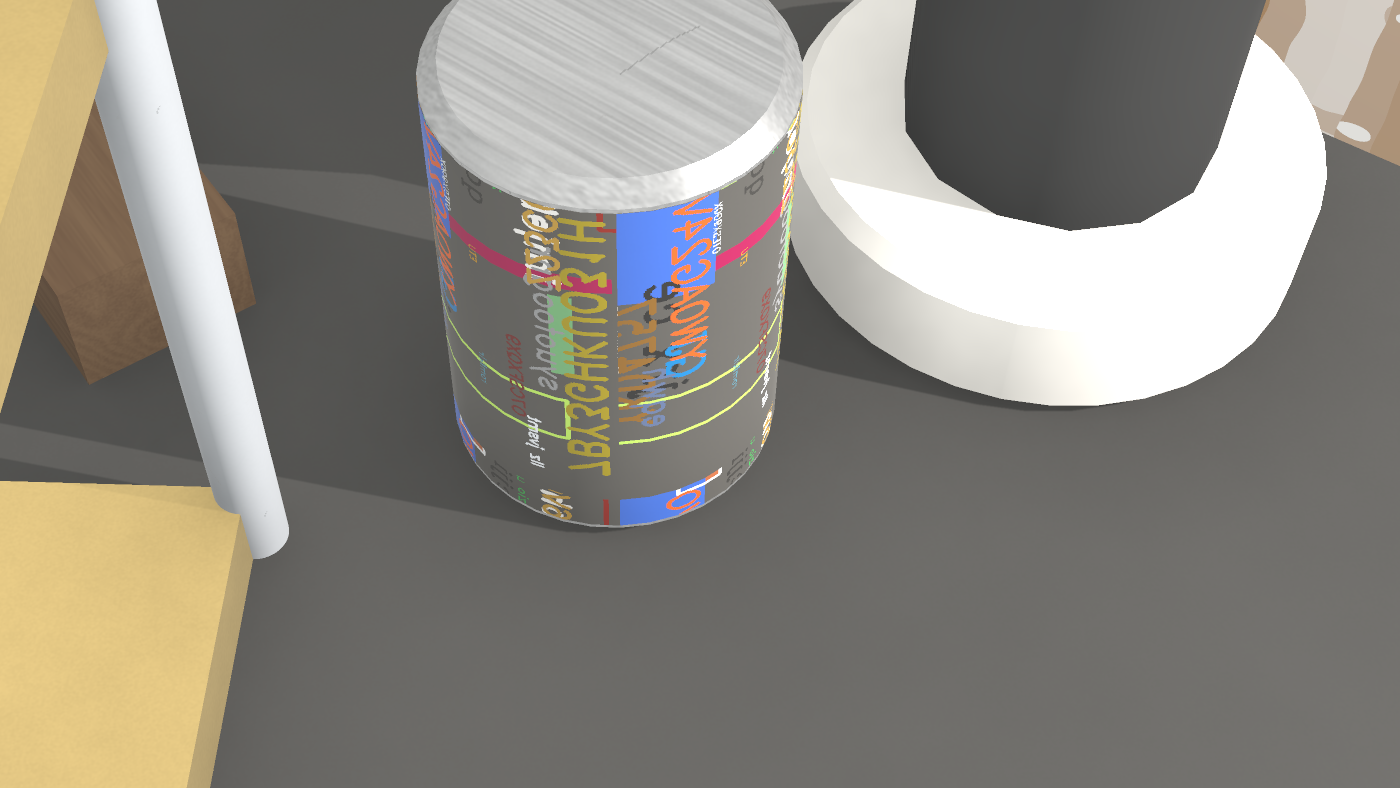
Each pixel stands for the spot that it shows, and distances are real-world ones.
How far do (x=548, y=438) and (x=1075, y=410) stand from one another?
13.1 centimetres

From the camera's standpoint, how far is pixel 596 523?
430 millimetres

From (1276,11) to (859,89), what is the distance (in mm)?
272

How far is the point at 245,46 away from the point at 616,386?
198mm

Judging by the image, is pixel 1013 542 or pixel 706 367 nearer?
pixel 706 367

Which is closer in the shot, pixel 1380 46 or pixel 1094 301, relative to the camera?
pixel 1094 301

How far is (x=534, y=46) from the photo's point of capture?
0.371 m

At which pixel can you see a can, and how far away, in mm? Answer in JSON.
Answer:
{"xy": [612, 242], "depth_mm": 358}

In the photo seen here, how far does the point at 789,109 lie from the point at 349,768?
0.160 m

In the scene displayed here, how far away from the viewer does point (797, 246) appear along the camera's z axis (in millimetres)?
480

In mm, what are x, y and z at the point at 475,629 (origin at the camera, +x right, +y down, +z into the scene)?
(-48, 51, 419)

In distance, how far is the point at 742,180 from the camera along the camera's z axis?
359 millimetres

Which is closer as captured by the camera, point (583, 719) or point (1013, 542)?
point (583, 719)

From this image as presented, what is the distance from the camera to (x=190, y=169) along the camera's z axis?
0.340 meters

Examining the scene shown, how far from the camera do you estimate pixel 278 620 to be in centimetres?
42.0

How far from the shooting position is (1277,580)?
1.418 ft

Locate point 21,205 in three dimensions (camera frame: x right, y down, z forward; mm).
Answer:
(-95, -26, 273)

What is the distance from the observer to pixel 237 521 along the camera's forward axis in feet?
1.358
